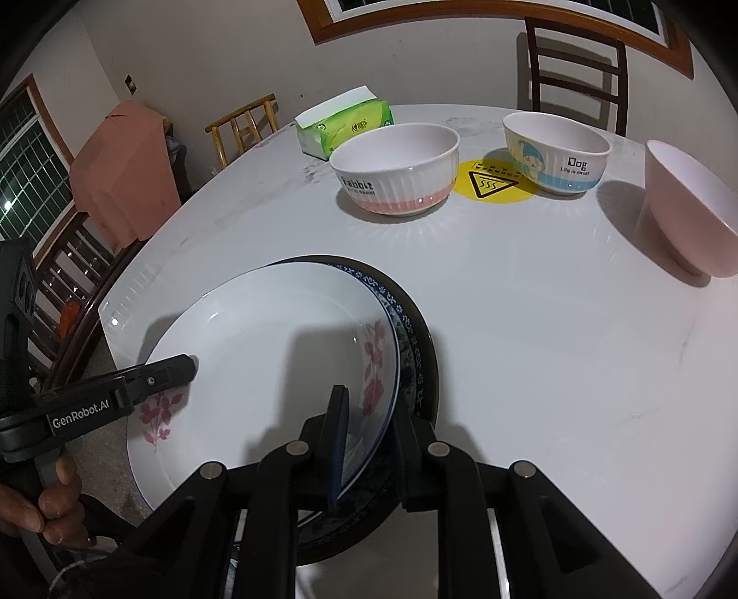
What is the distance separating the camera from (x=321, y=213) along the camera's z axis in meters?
0.285

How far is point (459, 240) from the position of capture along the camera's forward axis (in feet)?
0.688

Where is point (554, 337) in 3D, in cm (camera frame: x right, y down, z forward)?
(11.6, 1.1, 14.5)

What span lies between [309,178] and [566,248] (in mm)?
324

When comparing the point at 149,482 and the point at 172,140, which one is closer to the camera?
the point at 149,482

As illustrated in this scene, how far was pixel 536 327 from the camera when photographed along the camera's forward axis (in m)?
0.152

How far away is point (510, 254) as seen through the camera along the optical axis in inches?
7.44

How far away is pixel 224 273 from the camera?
0.275 meters

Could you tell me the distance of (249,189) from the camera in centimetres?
40.3

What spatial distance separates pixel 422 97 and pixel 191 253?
106.1 cm

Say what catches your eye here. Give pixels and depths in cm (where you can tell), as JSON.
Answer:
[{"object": "green tissue pack", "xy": [344, 124], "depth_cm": 34.1}, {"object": "pink bowl", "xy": [692, 212]}, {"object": "blue-patterned plate", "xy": [406, 322], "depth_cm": 14.5}, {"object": "yellow warning sticker", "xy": [494, 182], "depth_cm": 24.5}]

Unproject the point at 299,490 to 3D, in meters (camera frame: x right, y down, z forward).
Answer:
(-0.018, 0.046, 0.065)

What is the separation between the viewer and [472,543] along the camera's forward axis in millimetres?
42

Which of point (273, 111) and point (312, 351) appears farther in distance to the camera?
point (273, 111)

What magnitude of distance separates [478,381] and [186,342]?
0.639 ft

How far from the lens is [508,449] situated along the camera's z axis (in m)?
0.120

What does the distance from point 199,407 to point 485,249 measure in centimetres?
23.2

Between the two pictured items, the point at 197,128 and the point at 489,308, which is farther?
the point at 197,128
